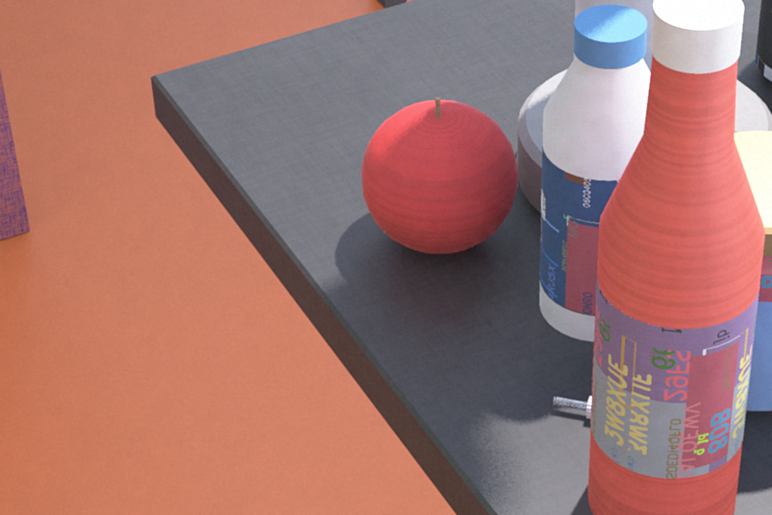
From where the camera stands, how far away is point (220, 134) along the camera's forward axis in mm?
1003

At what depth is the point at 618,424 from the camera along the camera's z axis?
0.731m

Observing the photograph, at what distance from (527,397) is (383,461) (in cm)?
114.1

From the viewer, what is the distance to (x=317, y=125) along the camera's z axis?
3.304ft

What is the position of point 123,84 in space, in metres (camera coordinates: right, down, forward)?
(-0.350, -0.231, 2.548)

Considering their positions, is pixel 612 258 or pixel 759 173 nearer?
pixel 612 258

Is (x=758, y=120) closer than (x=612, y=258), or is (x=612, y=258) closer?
(x=612, y=258)

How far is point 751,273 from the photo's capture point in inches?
27.06

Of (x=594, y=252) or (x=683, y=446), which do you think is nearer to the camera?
(x=683, y=446)

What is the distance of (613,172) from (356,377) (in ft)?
0.538

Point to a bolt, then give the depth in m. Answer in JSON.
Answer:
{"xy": [574, 405], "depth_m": 0.820}

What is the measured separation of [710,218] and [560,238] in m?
0.171

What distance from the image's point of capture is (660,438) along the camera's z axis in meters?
0.723

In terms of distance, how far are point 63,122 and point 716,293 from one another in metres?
1.886

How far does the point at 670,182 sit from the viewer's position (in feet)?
2.184

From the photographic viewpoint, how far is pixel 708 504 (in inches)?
29.48

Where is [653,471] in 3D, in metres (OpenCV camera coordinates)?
(0.103, 0.082, 0.735)

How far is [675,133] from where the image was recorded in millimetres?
656
